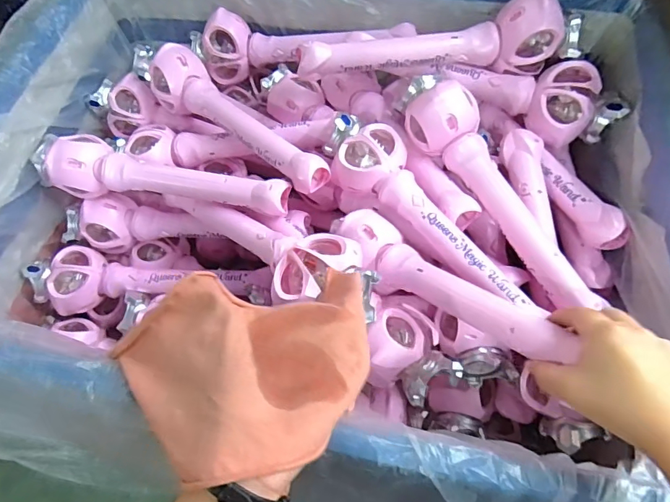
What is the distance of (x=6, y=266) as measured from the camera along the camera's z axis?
1.853 feet

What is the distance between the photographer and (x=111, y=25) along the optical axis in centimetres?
69.9

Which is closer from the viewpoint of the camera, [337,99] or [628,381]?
[628,381]

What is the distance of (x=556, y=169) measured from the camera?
1.883 feet

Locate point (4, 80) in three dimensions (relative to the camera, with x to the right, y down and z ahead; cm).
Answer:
(-42.2, -21.8, 53.1)

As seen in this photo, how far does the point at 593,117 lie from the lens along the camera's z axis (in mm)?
583

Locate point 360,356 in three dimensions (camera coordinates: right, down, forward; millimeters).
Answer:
(20, 85, 359)

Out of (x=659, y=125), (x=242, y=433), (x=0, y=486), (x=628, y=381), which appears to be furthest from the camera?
(x=0, y=486)

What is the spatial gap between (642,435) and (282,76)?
627mm

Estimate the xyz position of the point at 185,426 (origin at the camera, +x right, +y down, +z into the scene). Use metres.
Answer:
(-0.103, 0.120, 0.296)

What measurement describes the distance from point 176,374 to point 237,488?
0.094m

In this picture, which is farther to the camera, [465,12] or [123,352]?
[465,12]

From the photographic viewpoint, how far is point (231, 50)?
0.700 m

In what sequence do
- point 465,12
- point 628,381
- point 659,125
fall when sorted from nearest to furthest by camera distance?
point 628,381, point 659,125, point 465,12

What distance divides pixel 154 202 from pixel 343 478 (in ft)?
1.712

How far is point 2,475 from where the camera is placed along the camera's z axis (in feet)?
3.189

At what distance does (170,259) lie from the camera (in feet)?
2.250

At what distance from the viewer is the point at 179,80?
633mm

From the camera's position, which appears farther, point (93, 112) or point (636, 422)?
point (93, 112)

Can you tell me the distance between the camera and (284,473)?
0.284 m

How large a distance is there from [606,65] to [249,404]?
669 millimetres

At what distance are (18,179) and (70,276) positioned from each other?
0.487 ft
